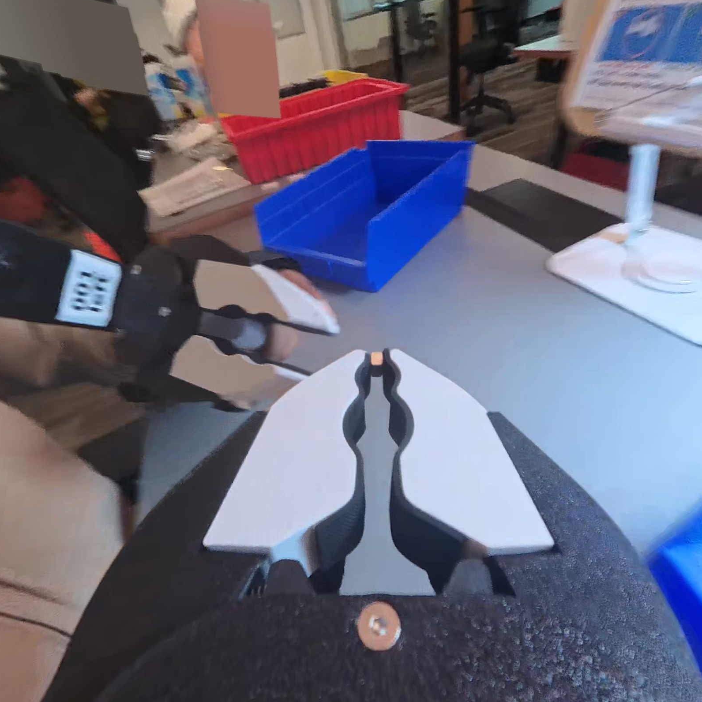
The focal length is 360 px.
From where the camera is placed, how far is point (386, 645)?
4.8 cm

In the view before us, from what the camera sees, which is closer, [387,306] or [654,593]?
[654,593]

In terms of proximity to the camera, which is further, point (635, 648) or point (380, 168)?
point (380, 168)

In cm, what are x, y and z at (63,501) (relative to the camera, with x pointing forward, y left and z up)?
(29.1, 22.3, -11.9)

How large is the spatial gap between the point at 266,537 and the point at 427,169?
67.8cm

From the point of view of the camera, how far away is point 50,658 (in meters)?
0.217

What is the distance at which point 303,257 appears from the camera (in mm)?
521

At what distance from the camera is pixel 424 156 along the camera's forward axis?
61.9 cm

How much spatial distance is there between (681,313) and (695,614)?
302 millimetres

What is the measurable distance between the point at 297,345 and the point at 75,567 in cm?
28.6

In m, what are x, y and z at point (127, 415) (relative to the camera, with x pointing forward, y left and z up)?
(1.613, 0.955, -0.287)

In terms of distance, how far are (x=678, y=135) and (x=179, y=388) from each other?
0.437 m

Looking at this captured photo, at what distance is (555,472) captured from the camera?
0.073m

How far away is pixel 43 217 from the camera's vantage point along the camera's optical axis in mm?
4187

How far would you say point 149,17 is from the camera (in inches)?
186.20

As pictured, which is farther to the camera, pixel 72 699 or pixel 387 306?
pixel 387 306

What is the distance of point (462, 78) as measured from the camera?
3.657 meters
